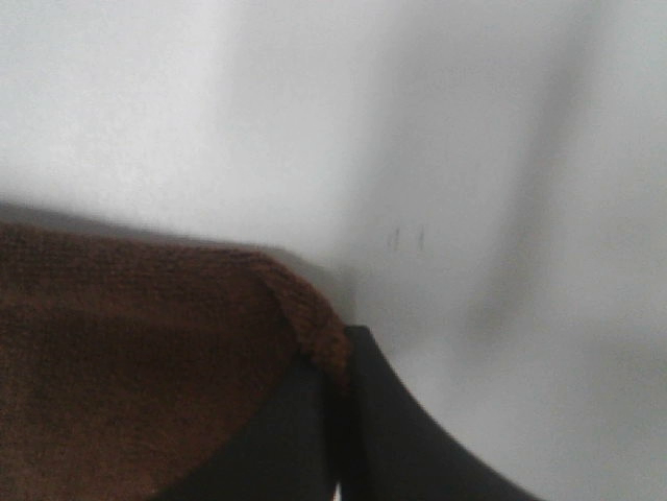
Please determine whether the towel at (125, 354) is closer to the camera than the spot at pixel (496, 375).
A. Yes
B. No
A
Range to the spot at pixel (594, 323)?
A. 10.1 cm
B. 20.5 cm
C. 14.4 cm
C
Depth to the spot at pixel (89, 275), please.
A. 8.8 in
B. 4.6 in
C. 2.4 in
B
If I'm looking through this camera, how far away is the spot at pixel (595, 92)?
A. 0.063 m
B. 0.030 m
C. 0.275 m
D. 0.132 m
D
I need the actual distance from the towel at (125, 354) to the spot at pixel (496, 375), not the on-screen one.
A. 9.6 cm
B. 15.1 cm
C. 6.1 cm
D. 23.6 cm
A
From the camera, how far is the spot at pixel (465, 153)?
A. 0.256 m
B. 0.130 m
B
